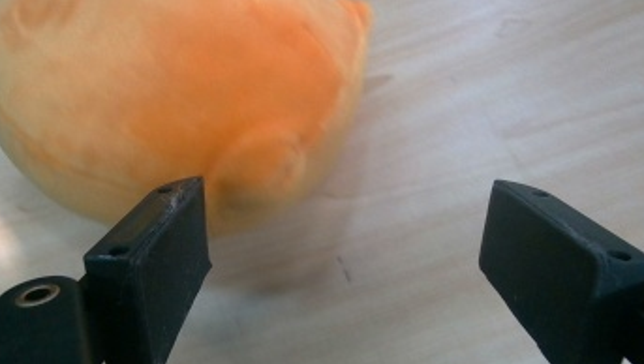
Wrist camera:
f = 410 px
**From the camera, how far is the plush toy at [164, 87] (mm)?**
Around 142 mm.

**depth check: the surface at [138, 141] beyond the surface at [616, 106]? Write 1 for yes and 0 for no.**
0

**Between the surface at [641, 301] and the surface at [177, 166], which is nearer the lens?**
The surface at [641, 301] is closer.

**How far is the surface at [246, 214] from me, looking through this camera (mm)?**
The surface at [246, 214] sits about 153 mm away.

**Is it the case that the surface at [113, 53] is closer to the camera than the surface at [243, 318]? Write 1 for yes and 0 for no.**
1

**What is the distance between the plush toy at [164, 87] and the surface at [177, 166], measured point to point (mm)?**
roughly 30 mm

